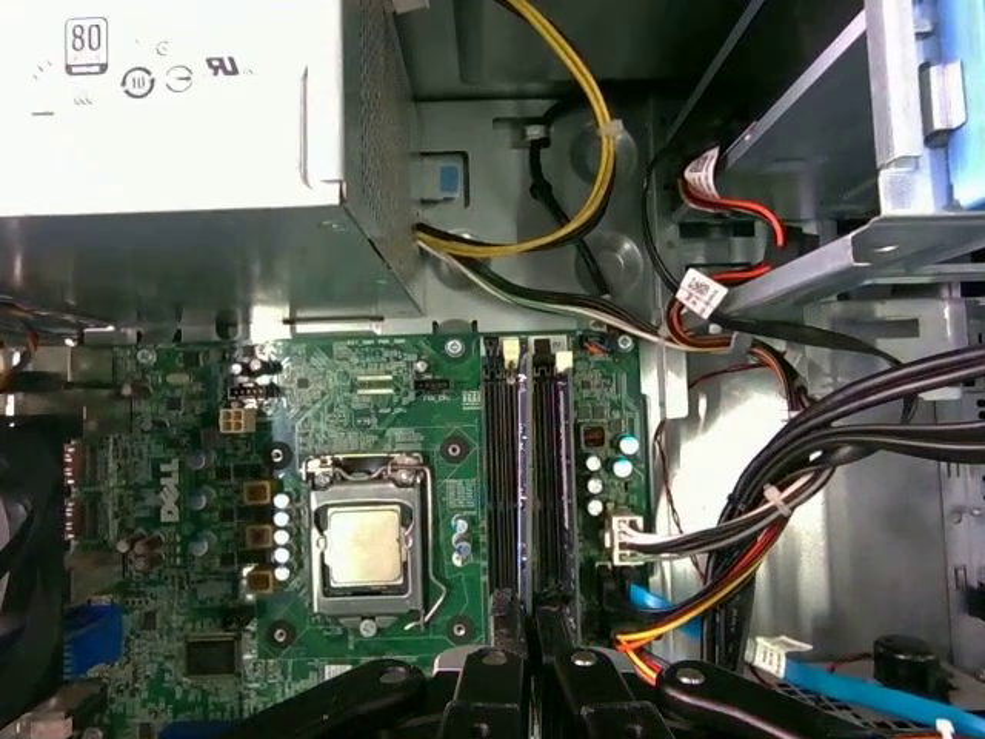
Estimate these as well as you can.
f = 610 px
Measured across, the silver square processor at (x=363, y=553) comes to 0.032 metres.
